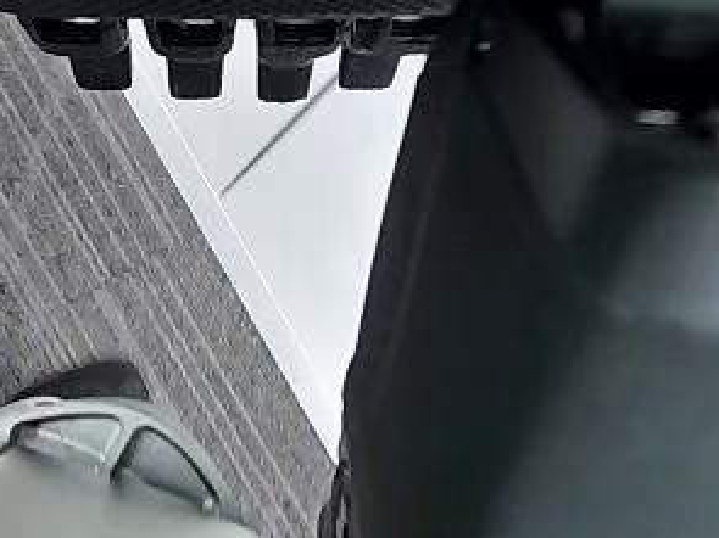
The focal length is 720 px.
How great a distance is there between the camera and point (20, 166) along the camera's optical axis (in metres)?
0.577

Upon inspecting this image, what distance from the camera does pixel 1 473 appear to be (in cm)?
13.2

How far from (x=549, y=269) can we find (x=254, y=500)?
0.639 meters

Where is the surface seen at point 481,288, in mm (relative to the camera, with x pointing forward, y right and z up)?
(50, 8, -1)

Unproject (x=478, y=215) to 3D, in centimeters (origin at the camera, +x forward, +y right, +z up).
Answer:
(4.9, 0.8, 0.4)

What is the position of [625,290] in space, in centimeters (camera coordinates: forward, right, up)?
(4.3, 1.4, -0.1)

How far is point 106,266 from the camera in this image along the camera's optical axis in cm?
60.2

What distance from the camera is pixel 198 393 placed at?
629mm

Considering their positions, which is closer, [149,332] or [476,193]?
[476,193]

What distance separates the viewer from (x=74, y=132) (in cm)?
59.8

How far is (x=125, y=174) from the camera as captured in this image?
0.614 meters

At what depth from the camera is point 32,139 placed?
1.913ft

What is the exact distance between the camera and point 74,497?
0.416 feet

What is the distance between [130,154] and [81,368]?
0.191 meters

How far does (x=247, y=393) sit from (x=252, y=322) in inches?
2.44

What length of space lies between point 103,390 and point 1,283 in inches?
4.90

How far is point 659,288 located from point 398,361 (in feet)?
0.074

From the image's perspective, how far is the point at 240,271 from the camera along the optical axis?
0.609 metres

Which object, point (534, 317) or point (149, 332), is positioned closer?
point (534, 317)

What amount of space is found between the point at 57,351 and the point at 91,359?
2.9 cm

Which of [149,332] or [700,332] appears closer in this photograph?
[700,332]
